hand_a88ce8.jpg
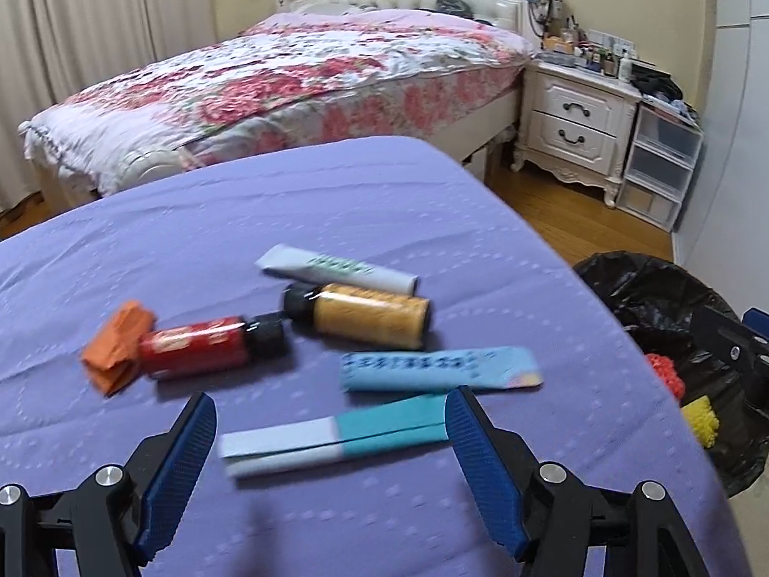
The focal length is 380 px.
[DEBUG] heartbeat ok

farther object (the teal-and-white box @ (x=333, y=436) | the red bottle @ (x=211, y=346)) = red bottle
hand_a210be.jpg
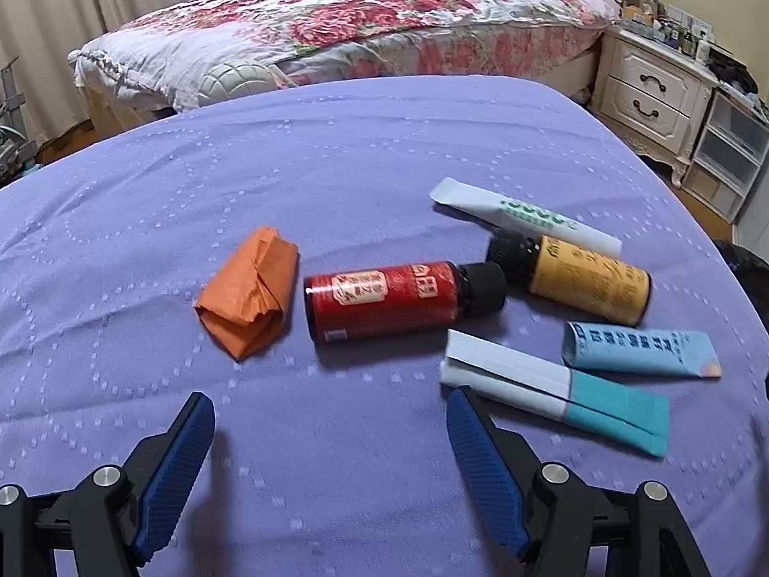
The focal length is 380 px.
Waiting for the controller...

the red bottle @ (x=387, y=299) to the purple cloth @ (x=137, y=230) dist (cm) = 15.3
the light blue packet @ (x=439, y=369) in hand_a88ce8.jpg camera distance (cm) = 15.5
